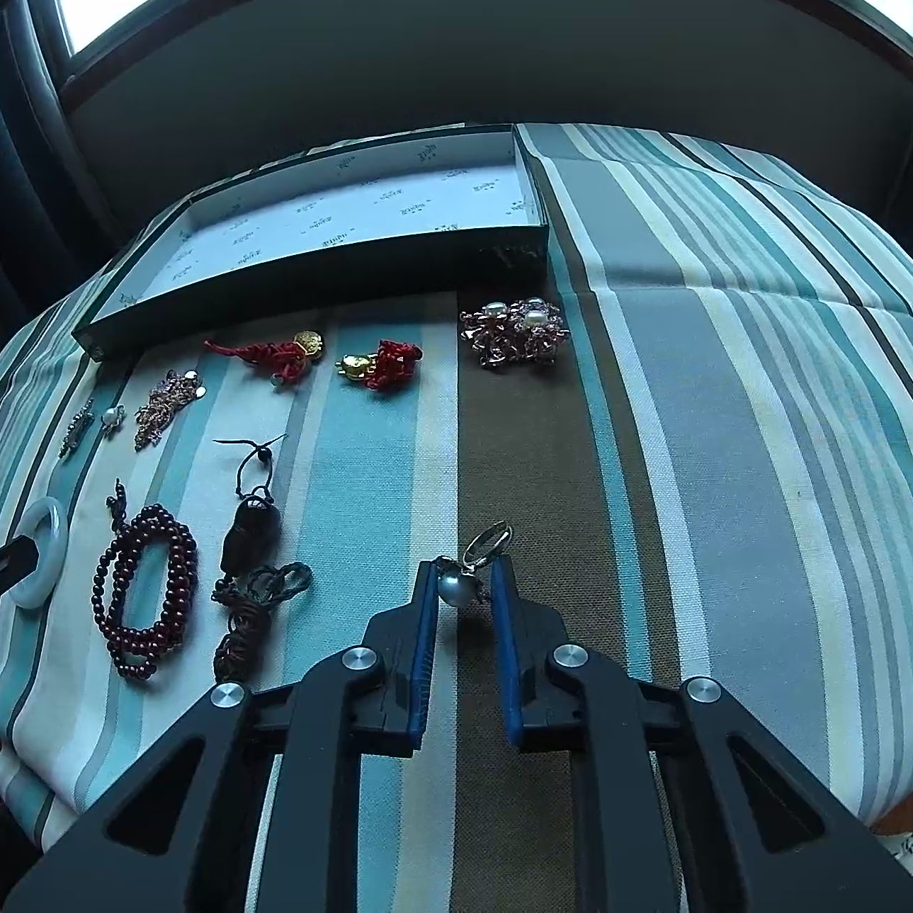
The camera is separated from the striped teal cloth at <764, 479> by 13.6 centimetres.
The distance separating the striped teal cloth at <764, 479> and the sparkly brooch at <528, 329> is roughly 11.1 centimetres.
Judging from the image, the sparkly brooch at <528, 329> is about 4.4 centimetres long.
